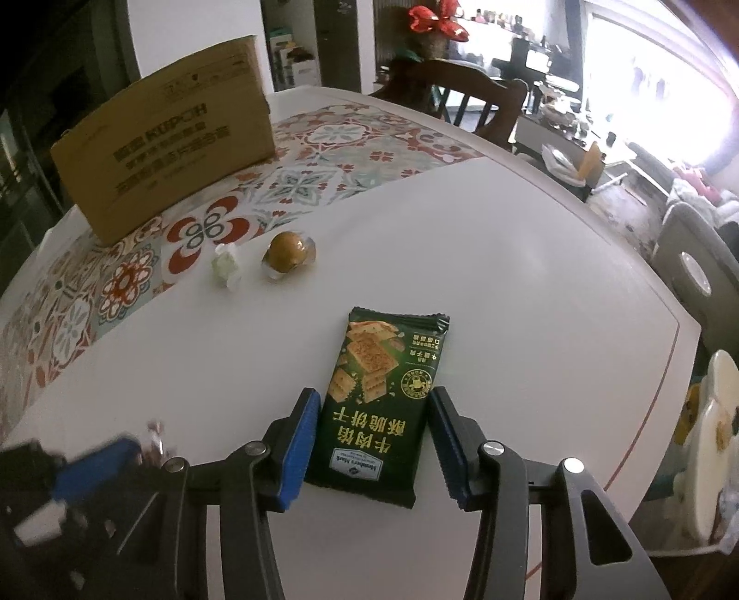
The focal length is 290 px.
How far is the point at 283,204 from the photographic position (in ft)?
0.69

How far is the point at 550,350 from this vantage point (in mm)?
135

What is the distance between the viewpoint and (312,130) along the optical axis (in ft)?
1.01

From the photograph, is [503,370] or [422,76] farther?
[422,76]

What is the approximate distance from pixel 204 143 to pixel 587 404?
36.9cm

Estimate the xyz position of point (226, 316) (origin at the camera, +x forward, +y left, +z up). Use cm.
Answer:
(15.4, 8.8, 0.1)

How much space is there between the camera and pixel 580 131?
129.5cm

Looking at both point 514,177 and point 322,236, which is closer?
point 322,236

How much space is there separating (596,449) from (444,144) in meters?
0.32

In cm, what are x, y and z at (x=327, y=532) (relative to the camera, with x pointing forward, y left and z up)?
(9.3, 1.9, -9.0)

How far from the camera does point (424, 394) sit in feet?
0.38

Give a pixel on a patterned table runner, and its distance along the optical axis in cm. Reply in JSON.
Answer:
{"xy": [138, 268], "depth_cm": 18.4}

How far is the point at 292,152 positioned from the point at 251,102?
8.1 cm

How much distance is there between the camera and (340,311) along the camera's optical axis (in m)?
0.15

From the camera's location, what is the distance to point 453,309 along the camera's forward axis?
0.15 meters

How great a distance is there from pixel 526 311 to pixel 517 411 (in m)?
0.06

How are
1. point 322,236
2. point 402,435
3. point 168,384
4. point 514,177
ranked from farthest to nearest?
point 514,177, point 322,236, point 168,384, point 402,435

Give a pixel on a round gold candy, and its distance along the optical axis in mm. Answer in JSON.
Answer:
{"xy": [287, 252], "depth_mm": 162}

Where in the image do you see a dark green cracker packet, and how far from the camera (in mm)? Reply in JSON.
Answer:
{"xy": [378, 396], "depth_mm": 116}

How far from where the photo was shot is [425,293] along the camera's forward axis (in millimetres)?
158

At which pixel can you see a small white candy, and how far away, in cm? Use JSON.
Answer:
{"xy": [226, 269], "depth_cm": 16.2}

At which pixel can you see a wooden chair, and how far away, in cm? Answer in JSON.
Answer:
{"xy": [466, 96], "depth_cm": 41.1}

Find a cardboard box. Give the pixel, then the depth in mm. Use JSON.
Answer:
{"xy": [161, 134], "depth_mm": 168}
